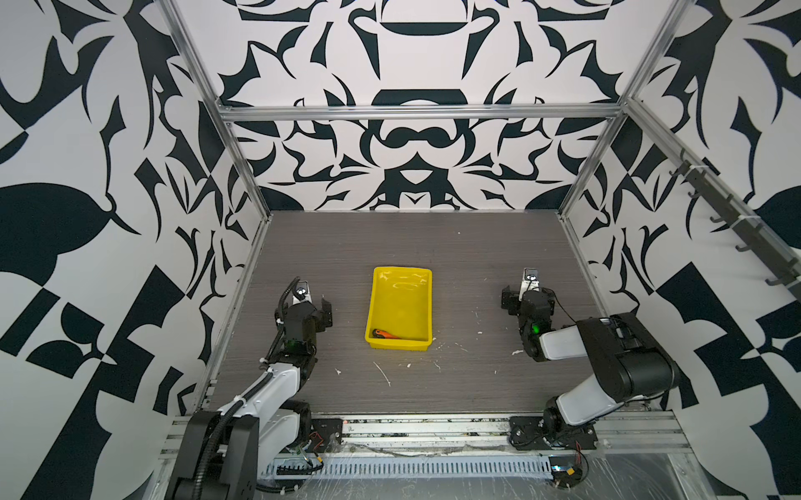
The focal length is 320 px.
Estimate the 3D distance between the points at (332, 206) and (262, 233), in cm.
28.8
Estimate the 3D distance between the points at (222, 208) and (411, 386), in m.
0.796
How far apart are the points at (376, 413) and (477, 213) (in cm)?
81.0
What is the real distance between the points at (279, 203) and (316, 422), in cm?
81.7
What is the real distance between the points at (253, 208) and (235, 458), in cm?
98.1
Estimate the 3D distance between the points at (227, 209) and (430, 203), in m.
0.724
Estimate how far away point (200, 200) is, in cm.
90.1
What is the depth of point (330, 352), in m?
0.892
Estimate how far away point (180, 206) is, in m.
0.815
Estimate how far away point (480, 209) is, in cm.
127.7
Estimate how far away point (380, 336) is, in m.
0.891
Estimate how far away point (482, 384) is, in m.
0.839
